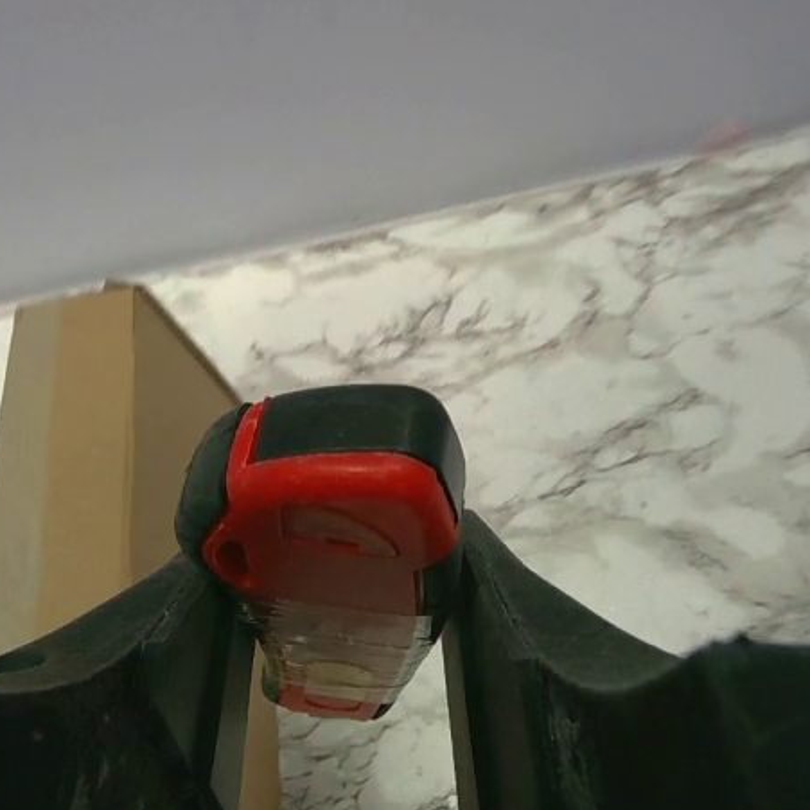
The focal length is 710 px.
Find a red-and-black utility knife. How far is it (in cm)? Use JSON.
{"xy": [334, 519], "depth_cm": 8.0}
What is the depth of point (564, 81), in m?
0.465
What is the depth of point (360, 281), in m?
0.527
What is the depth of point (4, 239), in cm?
51.4
